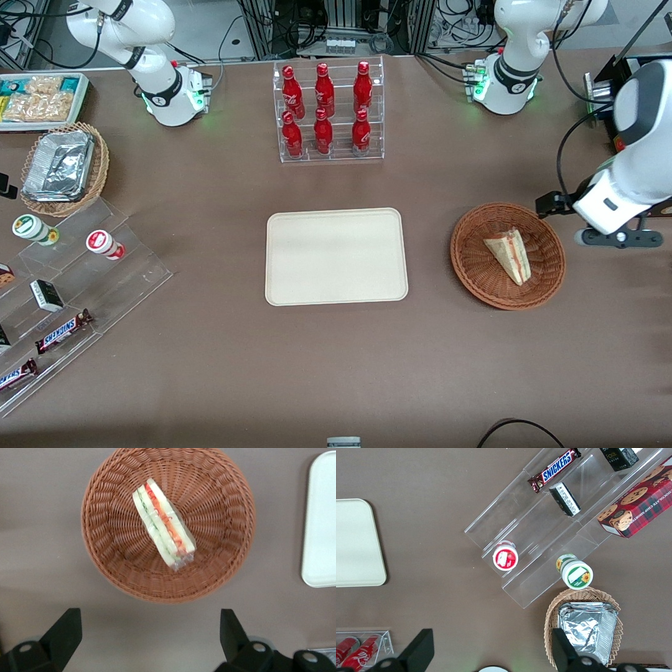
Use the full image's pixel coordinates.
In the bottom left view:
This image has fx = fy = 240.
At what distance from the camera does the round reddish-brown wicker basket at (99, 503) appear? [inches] Close to 15.9 in.
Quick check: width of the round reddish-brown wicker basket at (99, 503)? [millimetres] 289 mm or so.
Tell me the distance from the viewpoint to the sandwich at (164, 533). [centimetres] Roughly 34.9 cm from the viewpoint.
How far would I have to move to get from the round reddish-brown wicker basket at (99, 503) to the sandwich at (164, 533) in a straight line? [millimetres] About 135 mm, straight-line.
